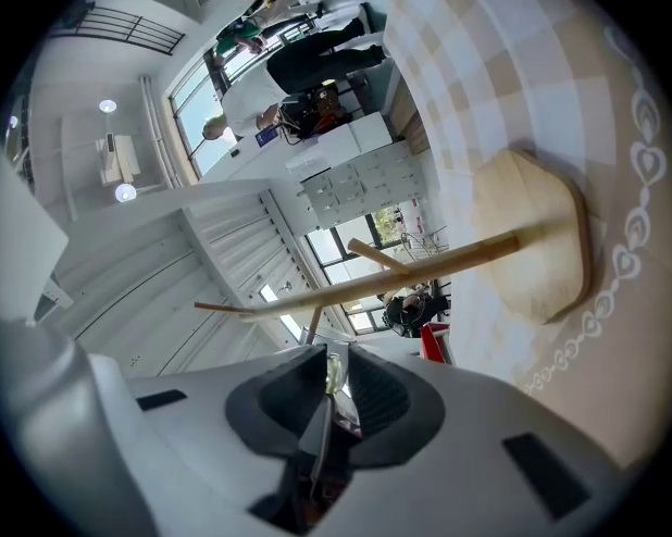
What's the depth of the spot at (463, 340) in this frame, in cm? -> 34.2
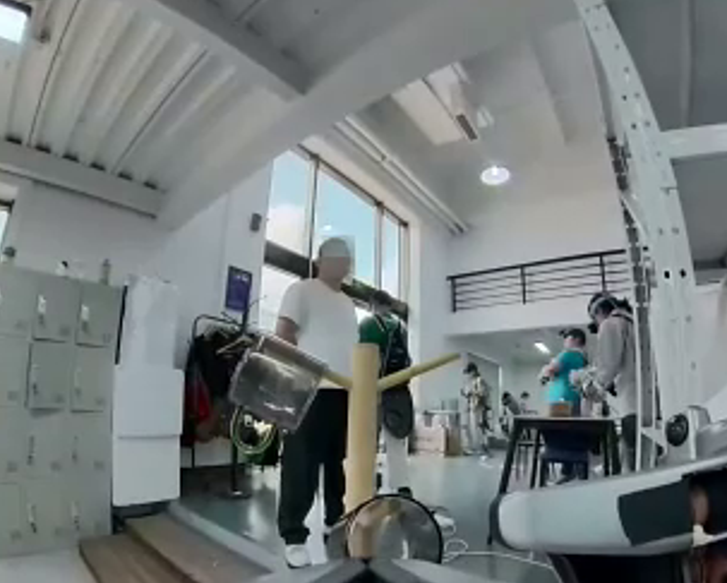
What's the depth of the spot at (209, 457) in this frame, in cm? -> 284.5
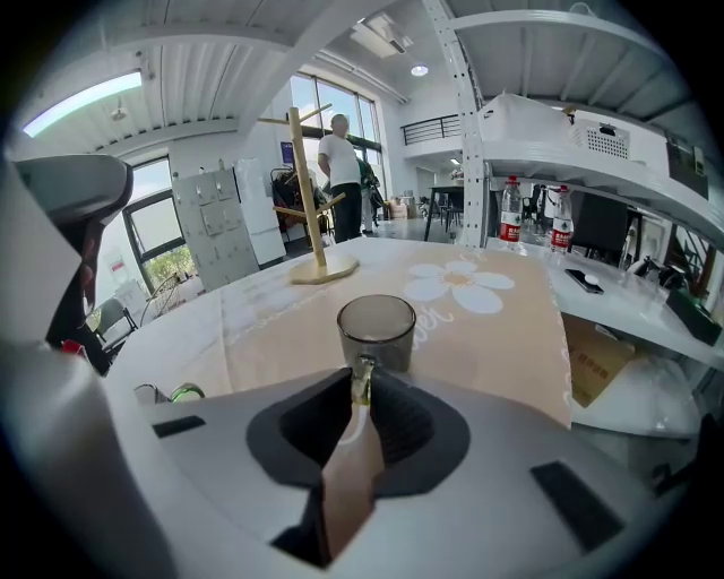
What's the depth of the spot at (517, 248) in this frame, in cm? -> 59.2
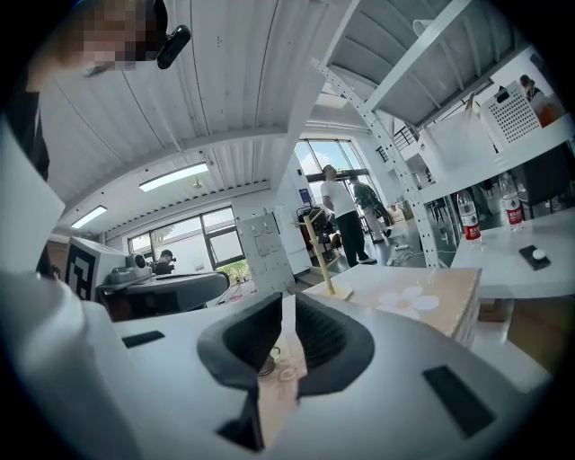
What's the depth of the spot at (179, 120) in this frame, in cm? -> 120.2
